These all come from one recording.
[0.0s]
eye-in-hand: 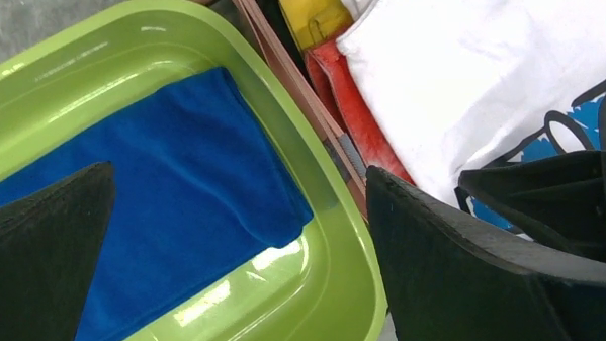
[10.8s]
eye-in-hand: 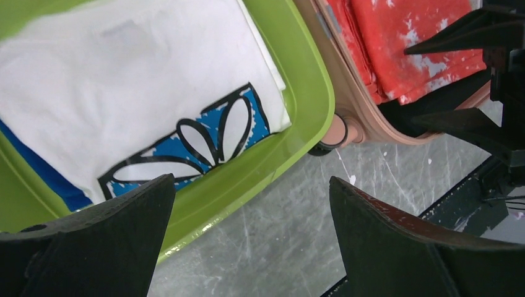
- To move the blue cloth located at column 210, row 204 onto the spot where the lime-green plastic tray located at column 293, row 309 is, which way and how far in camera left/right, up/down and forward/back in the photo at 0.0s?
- Right 0.064 m / down 0.086 m / forward 0.017 m.
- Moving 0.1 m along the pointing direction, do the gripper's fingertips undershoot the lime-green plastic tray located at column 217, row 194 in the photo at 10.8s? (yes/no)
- No.
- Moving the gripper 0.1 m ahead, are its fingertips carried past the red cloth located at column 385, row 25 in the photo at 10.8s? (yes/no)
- No.
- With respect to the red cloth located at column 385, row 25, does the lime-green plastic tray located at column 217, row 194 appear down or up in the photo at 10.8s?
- Down.
